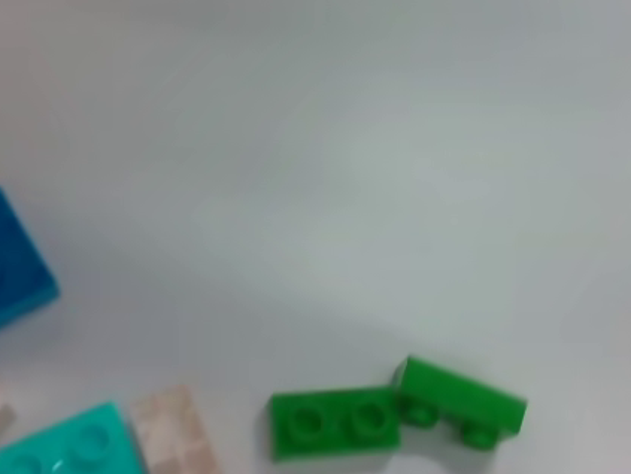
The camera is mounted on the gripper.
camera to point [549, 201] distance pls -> about 10.4 inches
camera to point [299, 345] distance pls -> about 9.5 inches
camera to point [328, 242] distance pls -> about 9.9 inches
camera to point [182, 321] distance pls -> about 9.4 inches
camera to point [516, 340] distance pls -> about 9.8 inches
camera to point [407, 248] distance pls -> about 10.0 inches
